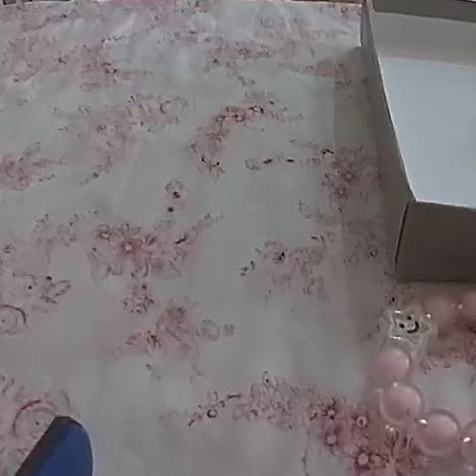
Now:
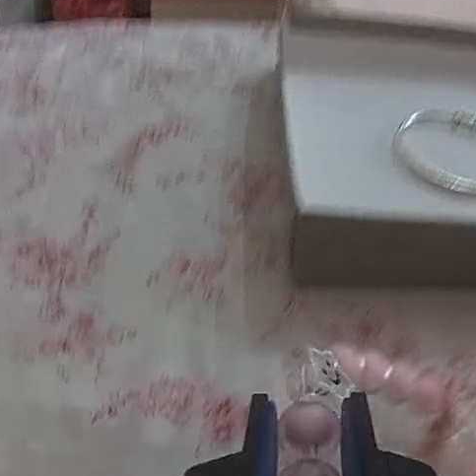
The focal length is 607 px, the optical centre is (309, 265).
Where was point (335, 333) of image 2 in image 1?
[441, 334]
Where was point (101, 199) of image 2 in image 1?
[185, 182]
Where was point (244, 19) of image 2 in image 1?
out of view
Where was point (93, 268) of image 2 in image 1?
[181, 256]
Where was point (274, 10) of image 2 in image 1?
out of view
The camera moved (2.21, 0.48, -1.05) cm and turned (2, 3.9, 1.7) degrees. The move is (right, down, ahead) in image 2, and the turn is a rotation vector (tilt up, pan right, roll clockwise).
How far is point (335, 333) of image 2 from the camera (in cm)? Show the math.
Match in image 1: (441, 334)
Lens distortion: small
With the camera's turn undone = (441, 334) rotated by (-2, -3.9, -1.7) degrees = (401, 351)
Shift in x = 401 - 335 = 66 px
Pixels from centre = 401 - 309 = 92 px
Depth = (focal length * move right - pixels from centre * move ahead) / shift = (607 * 2.21 - 92 * (-1.05)) / 66 = (1341.47 - (-96.6)) / 66 = 1438.07 / 66 = 21.8 cm
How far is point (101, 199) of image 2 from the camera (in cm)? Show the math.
Match in image 1: (185, 182)
Lens distortion: too large to triangulate
Estimated depth ~ 25.3 cm
